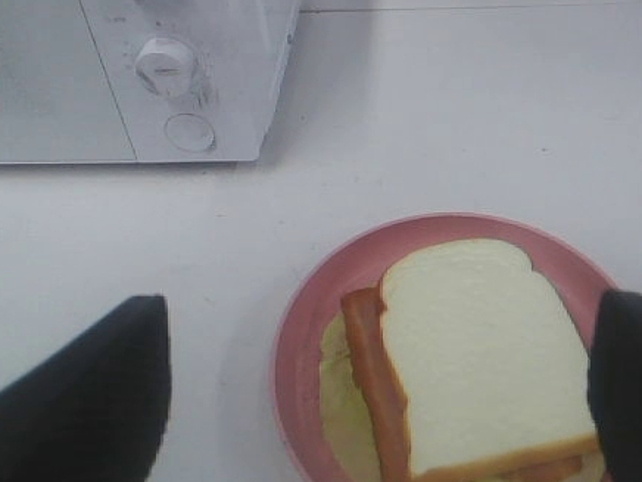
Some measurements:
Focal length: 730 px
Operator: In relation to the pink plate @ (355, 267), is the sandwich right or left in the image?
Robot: right
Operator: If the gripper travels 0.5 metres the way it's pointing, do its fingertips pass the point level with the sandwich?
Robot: yes
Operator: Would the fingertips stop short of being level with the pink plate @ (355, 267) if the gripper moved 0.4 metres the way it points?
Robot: no
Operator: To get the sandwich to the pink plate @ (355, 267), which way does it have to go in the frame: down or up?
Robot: up
